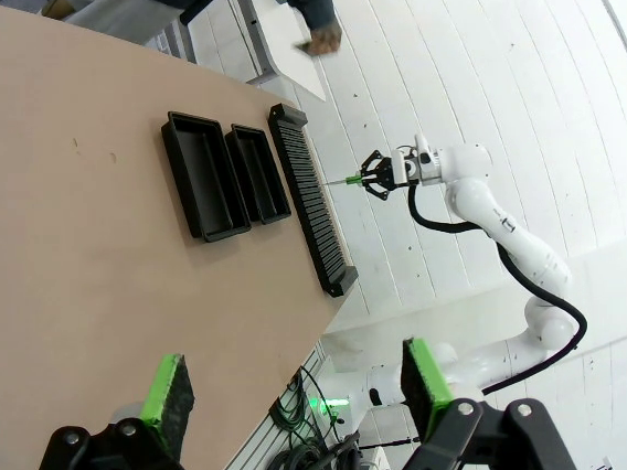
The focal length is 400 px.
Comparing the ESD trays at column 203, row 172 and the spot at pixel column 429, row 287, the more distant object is the spot at pixel column 429, row 287.
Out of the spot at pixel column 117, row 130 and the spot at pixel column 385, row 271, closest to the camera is the spot at pixel column 117, row 130.
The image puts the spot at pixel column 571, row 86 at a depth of 167.2 centimeters.
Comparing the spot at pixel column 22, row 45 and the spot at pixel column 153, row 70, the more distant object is the spot at pixel column 153, row 70.
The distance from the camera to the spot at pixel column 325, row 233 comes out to 101.1 centimeters.
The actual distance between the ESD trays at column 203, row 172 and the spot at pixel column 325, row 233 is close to 46.4 centimeters.
